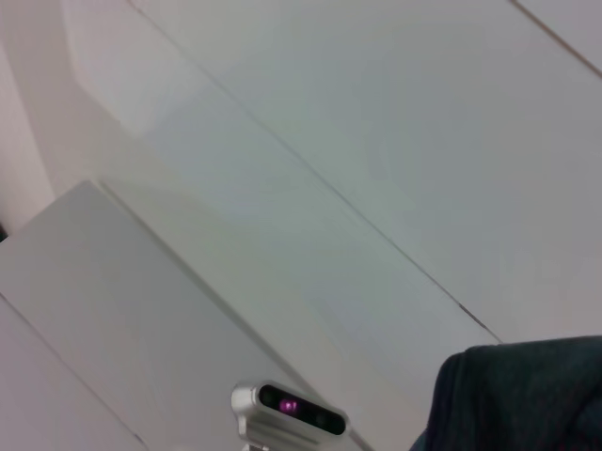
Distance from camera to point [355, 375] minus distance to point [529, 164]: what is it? Around 57.7 cm
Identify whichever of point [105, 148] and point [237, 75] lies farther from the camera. Point [105, 148]
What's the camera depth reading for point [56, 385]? Around 130.1 cm
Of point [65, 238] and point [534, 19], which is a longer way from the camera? Point [65, 238]
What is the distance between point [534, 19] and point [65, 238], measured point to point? Around 124.3 cm
